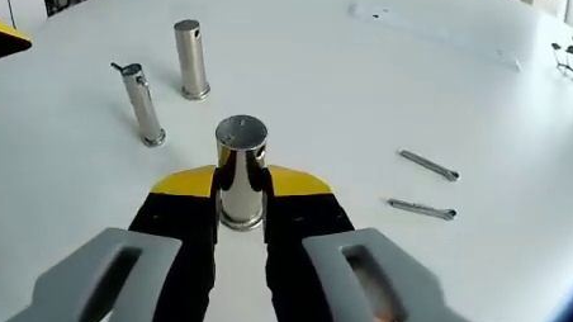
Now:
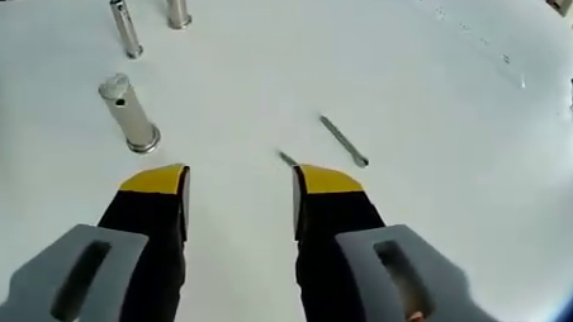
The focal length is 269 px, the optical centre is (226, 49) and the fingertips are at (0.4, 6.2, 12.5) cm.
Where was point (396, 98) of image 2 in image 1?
[444, 114]
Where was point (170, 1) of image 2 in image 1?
[185, 67]
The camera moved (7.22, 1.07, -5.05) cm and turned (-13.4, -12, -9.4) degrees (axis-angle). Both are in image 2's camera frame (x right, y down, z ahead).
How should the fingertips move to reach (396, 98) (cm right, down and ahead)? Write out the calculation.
Match in image 1: (444, 114)
Lens distortion: too large to triangulate
Depth: about 19.5 cm
Right of the camera: about 14.5 cm
Down from the camera: about 4.2 cm
From the fingertips = (right, down, depth) - fingertips = (14.5, 4.2, 19.5) - (0.4, 6.2, 12.5) = (14.1, -2.0, 7.0) cm
Between the fingers? no
